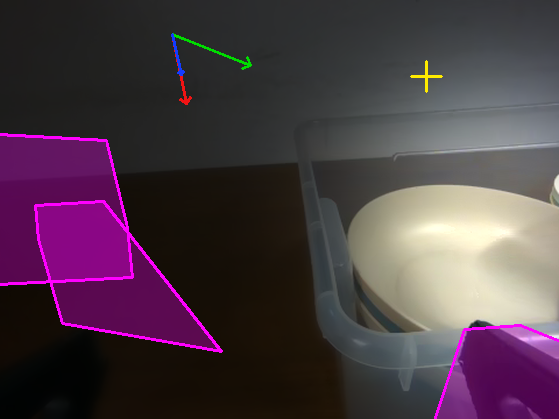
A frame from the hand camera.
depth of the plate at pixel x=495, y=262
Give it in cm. 32.5 centimeters
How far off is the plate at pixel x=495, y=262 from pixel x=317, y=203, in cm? 19.8 centimeters
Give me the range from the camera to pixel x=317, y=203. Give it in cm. 22.9 centimeters
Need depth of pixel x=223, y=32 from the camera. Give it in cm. 53.5 centimeters
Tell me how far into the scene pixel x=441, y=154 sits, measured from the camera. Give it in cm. 37.5 centimeters
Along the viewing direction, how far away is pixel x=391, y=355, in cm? 13.9 centimeters
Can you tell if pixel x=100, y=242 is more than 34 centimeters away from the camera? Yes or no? yes
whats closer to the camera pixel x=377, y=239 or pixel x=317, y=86 pixel x=377, y=239
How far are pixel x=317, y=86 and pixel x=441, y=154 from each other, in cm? 25.4 centimeters
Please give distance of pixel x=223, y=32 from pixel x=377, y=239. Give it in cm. 38.7 centimeters
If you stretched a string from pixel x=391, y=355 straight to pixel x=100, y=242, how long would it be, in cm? 41.3 centimeters
